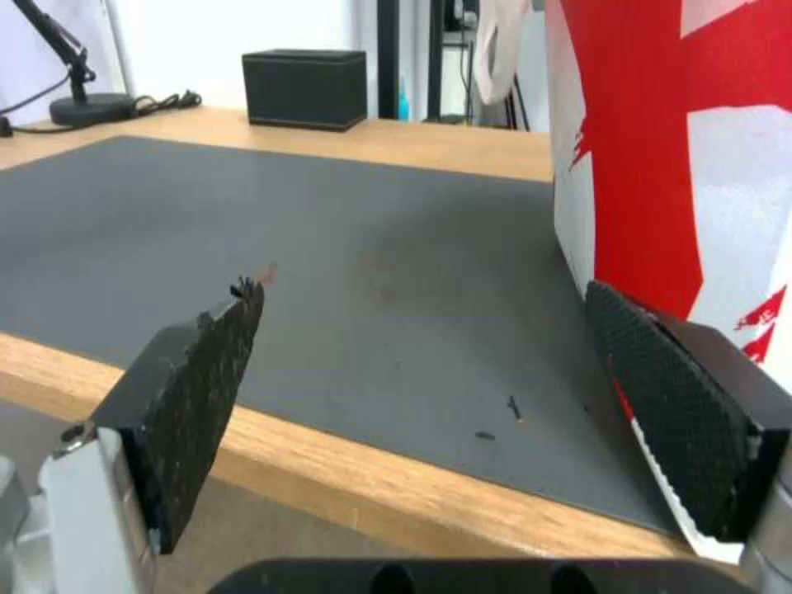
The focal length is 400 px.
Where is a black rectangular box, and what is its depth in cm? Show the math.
Position in the image: (295, 87)
Opposite edges: (246, 88), (365, 91)
Span in pixels = sqrt((365 - 246)**2 + (91 - 88)**2) = 119 px
Physical span ~ 22.3 cm
Depth = focal length * physical span / span in pixels = 400 * 22.3 / 119 = 75.0 cm
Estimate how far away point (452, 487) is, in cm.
20.3
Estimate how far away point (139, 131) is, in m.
0.728
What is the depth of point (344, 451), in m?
0.219
